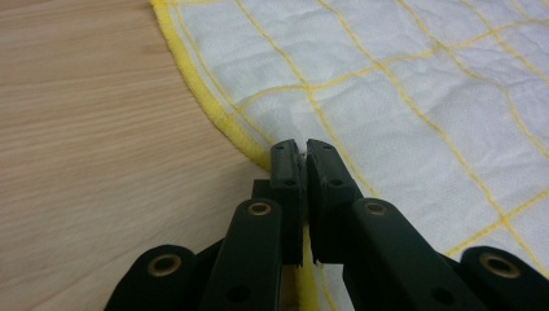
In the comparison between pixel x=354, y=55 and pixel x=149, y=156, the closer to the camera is pixel x=149, y=156.
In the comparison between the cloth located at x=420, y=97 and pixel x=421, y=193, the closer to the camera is pixel x=421, y=193.
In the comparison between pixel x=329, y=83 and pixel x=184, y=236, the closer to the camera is pixel x=184, y=236.
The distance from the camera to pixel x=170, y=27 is 14.9 centimeters.
